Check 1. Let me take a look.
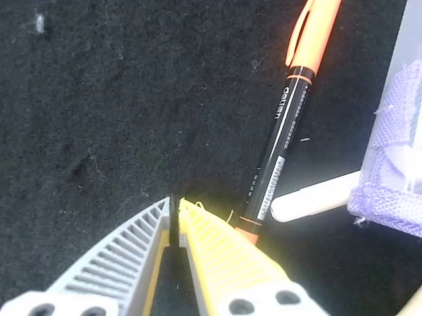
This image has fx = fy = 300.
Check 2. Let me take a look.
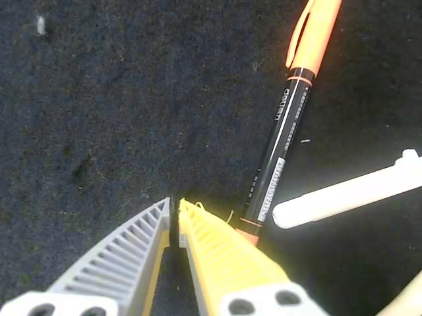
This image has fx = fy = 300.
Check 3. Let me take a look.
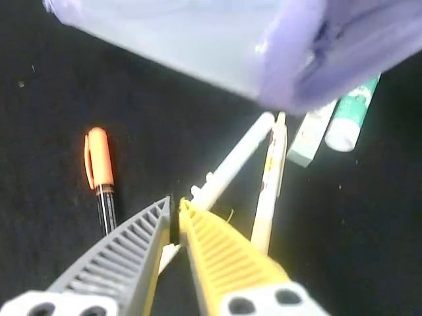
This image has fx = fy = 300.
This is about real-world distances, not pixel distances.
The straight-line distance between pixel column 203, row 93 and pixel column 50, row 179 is 0.13 m.
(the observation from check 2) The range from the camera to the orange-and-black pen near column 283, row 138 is 0.13 m.
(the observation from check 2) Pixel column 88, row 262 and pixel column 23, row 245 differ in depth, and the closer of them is pixel column 88, row 262.
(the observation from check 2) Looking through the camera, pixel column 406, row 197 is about 0.14 m away.
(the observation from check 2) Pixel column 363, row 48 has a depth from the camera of 0.15 m.
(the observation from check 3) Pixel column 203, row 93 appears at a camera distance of 0.24 m.
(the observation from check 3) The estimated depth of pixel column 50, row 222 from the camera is 0.21 m.
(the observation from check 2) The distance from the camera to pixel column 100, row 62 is 0.14 m.
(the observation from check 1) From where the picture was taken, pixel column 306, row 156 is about 0.14 m away.
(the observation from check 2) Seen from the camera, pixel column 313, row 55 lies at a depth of 0.13 m.
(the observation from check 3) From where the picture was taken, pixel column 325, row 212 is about 0.20 m away.
